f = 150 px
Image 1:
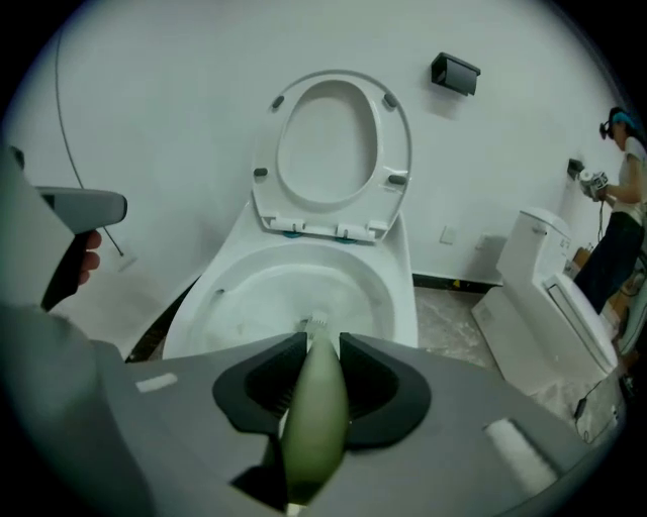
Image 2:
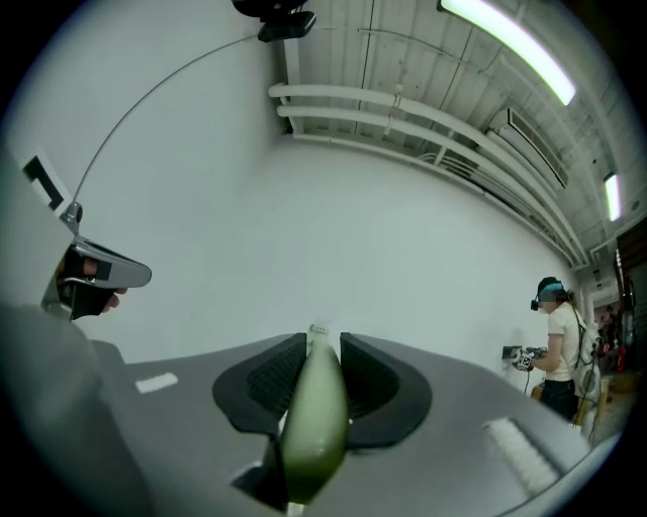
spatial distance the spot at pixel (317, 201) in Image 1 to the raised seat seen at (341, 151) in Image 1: 12.5 centimeters
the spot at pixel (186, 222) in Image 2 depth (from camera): 62.6 centimeters
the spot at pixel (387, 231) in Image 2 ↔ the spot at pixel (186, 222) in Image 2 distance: 111.7 centimeters
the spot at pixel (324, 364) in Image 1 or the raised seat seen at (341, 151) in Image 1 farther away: The raised seat seen at (341, 151) in Image 1
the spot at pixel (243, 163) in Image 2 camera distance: 93.4 centimeters
